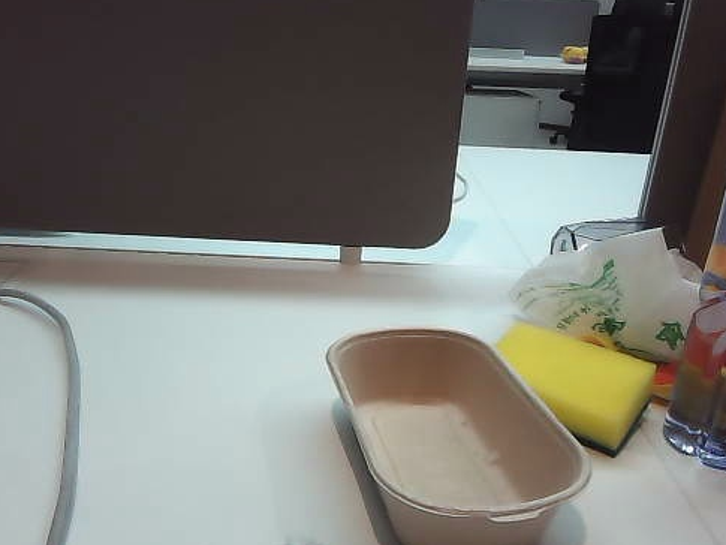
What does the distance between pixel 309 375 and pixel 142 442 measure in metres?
0.129

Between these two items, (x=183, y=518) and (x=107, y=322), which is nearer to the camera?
(x=183, y=518)

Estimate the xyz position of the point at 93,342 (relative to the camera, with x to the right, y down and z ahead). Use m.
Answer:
(-0.207, 0.054, 0.523)

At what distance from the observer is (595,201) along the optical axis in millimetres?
1006

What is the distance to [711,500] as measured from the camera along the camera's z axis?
0.380m

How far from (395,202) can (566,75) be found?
3.326 meters

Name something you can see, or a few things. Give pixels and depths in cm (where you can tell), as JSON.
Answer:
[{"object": "grey cable", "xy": [72, 422]}, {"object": "beige tray", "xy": [451, 443], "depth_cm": 41.9}, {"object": "yellow sponge", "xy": [578, 379], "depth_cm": 43.5}]

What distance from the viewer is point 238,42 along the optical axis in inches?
24.34

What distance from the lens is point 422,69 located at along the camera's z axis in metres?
0.631

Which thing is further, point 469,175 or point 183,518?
point 469,175

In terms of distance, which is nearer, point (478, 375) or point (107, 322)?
point (478, 375)

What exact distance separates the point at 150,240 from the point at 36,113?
6.64 inches

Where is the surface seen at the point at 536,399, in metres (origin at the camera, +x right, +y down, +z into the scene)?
(0.098, 0.071, 0.382)

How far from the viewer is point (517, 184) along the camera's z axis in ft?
3.559

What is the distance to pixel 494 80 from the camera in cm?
363.6

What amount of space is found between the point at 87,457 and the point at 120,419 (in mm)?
41

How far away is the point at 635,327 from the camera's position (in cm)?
48.8

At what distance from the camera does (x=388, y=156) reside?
2.172 ft
